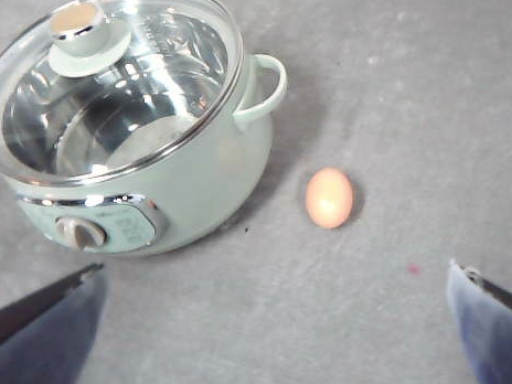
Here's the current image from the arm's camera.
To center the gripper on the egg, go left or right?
right
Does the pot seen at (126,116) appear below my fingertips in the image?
no
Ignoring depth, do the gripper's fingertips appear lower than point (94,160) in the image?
yes
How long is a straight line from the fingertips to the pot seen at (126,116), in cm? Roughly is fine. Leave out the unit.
43
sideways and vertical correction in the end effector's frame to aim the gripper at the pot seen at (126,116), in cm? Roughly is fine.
left 17 / down 5
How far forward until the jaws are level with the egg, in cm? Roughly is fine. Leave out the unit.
28
